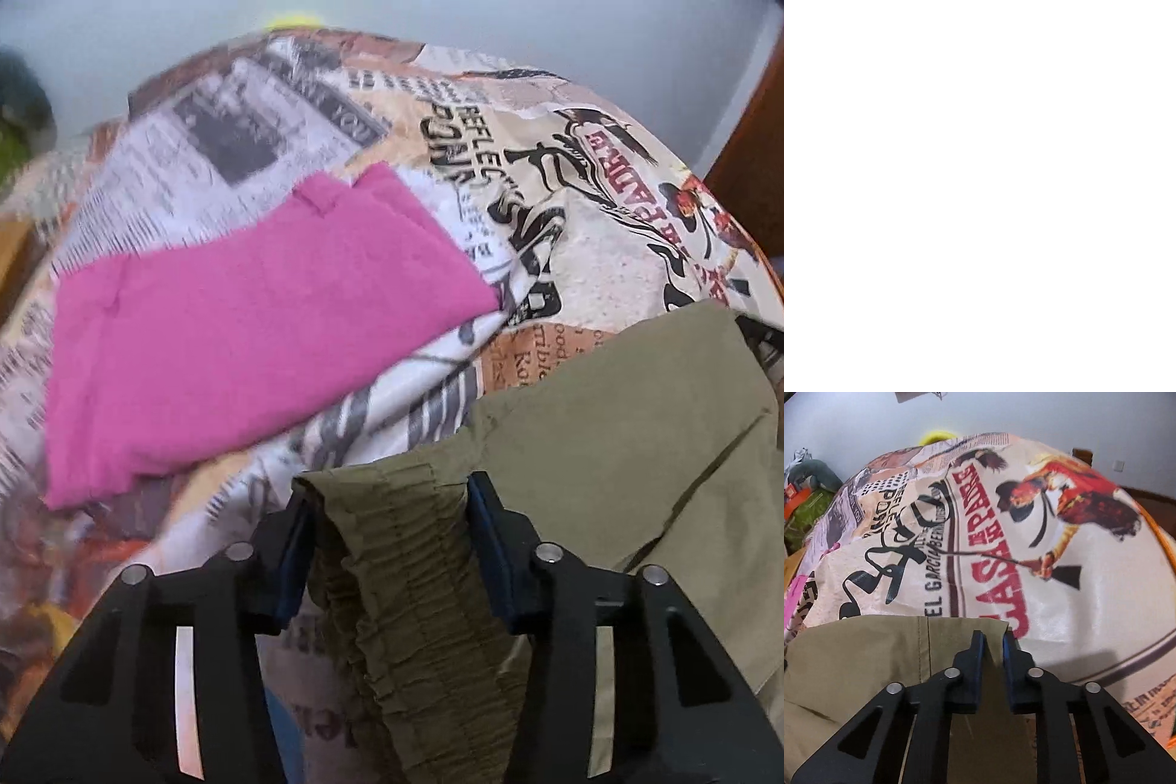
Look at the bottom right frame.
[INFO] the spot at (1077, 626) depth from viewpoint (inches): 4.4
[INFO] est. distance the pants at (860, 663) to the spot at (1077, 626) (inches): 6.1
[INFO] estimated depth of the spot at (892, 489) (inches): 12.1
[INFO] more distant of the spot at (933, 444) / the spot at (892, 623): spot at (933, 444)
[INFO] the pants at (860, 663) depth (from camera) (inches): 4.1
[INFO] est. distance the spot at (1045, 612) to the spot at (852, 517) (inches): 17.2
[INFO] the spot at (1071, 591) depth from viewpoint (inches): 4.9
